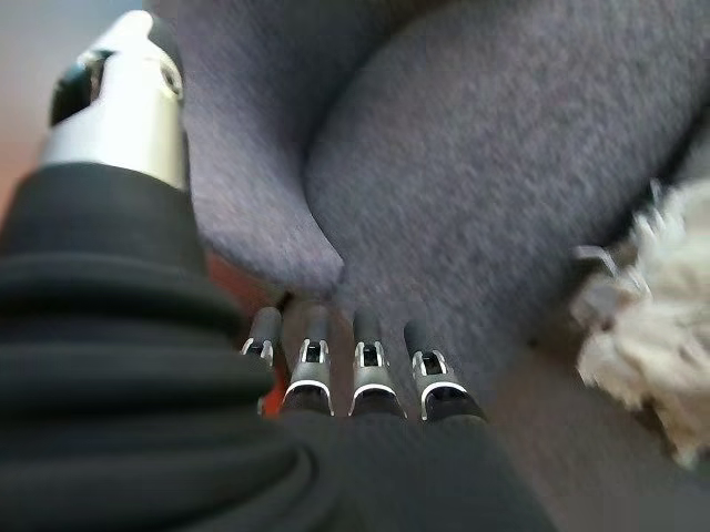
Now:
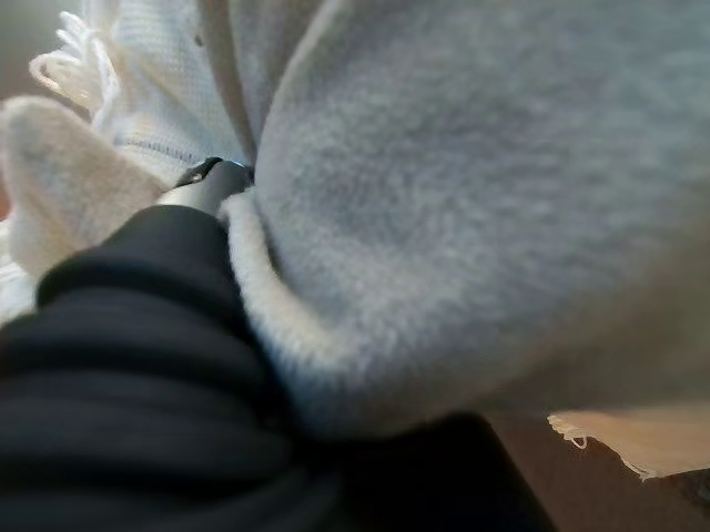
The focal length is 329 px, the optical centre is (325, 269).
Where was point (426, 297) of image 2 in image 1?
out of view
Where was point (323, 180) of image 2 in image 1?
out of view
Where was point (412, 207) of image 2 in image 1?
out of view
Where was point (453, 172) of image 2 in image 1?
out of view
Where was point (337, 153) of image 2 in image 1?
out of view
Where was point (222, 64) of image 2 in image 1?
out of view
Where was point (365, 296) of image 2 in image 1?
out of view
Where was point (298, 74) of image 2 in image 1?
out of view
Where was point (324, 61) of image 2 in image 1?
out of view
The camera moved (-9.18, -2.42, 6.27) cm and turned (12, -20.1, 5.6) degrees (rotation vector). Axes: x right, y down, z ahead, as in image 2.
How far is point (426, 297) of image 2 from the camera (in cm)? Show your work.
Same point in image 1: out of view, so can't triangulate
Depth by eye ~ 5.6 cm
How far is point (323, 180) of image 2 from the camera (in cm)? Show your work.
Same point in image 1: out of view, so can't triangulate
Depth by eye ~ 7.0 cm
